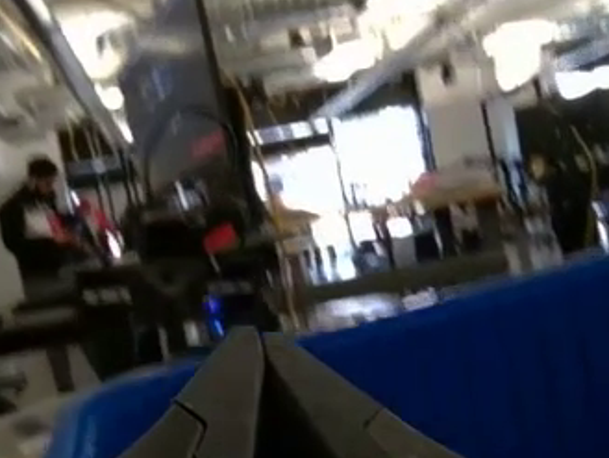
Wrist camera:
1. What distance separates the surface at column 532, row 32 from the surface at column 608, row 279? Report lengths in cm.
547.9 centimetres
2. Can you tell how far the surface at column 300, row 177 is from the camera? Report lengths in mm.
5165 millimetres
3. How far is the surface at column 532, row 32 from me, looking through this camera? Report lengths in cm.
546.9 centimetres
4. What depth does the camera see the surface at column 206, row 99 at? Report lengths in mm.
1301 millimetres
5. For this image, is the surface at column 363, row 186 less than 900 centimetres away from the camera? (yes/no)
yes
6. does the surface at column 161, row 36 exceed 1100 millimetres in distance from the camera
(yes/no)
yes
